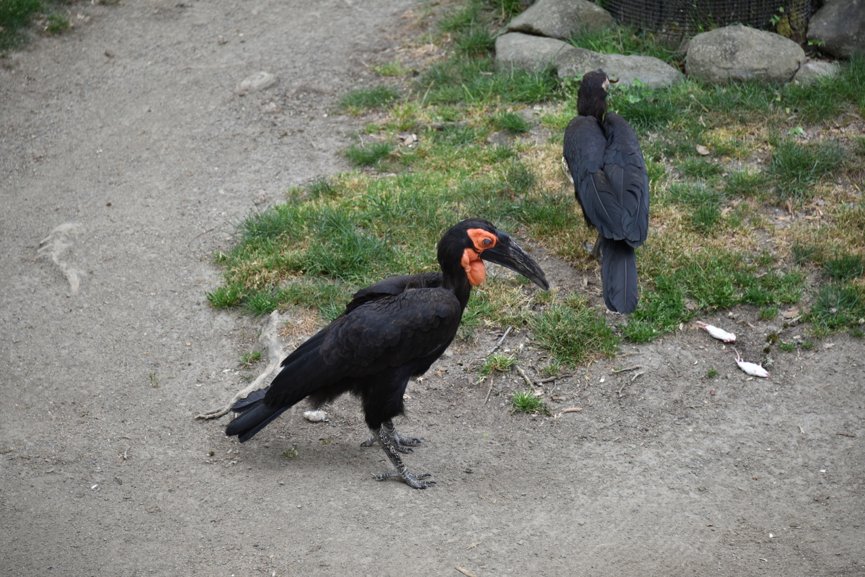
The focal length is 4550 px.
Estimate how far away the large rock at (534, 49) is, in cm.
1329.6
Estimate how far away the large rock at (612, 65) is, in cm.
1320.4
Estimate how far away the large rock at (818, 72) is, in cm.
1319.9
